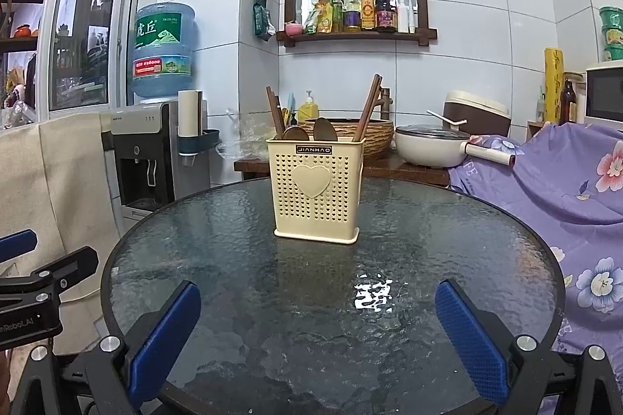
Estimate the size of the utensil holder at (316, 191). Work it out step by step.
Physical span ≈ 15.7 cm
Edges: (315, 141), (315, 240)
Apparent span = 240 - 141 = 99 px
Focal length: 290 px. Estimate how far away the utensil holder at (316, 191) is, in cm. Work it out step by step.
Depth = focal length * physical span / apparent span = 290 * 15.7 / 99 = 46.0 cm
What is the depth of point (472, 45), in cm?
111.7
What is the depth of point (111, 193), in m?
1.034
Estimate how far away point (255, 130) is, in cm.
114.0
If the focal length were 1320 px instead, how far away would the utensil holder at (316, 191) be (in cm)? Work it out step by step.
Depth = focal length * physical span / apparent span = 1320 * 15.7 / 99 = 209.3 cm
